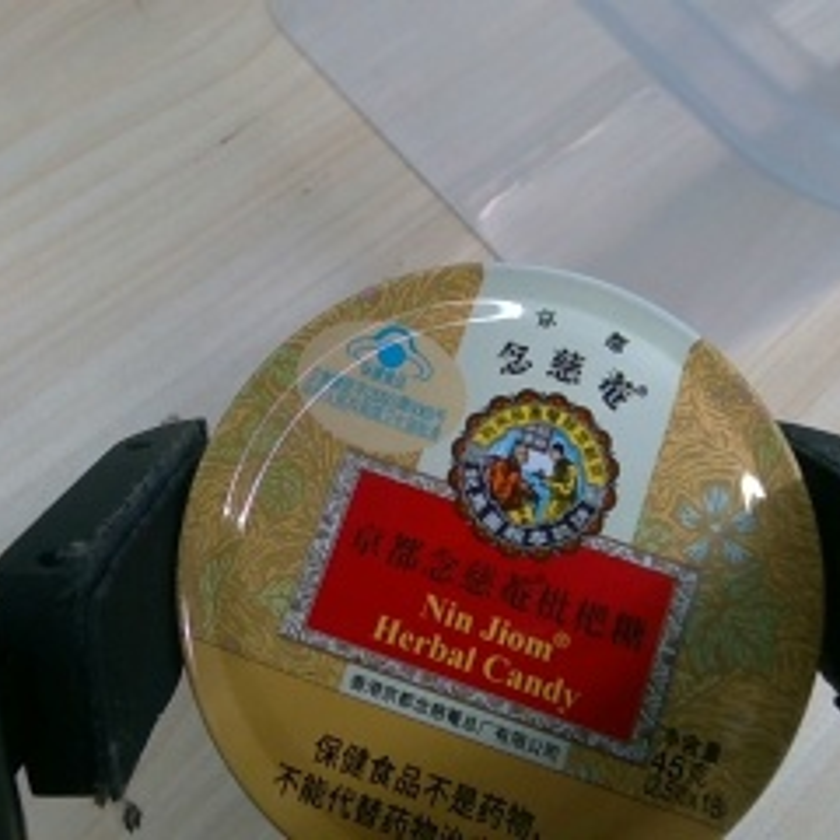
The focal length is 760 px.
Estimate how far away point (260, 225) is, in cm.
19.7
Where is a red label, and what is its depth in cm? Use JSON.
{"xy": [537, 631], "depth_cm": 7.7}
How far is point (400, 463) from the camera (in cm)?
7.9
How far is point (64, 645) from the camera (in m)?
0.065
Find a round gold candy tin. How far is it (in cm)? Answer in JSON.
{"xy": [502, 568], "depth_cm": 7.8}
